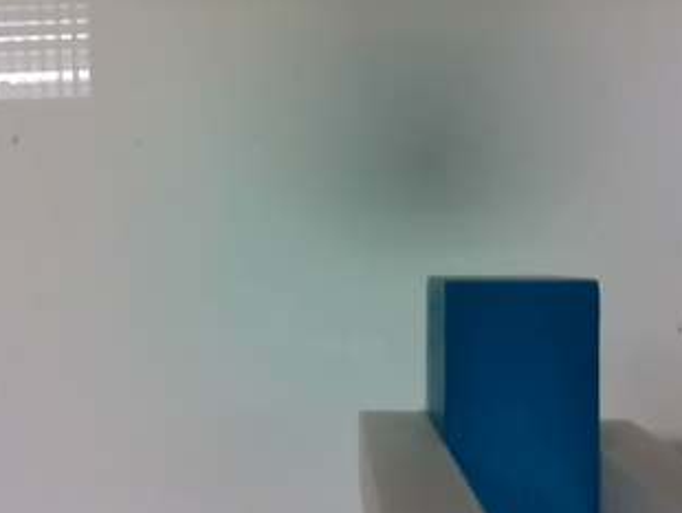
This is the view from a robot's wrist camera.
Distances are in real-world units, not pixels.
The distance from point (304, 364) to point (573, 179) is 4.3 inches.
Point (20, 243) lies at roughly 9.0 inches from the camera.
Point (573, 179) has a depth from the camera of 8.9 inches.
Seen from the camera, point (304, 364) lies at a depth of 9.0 inches.
Point (20, 243) lies at a distance from point (210, 496) of about 4.2 inches.
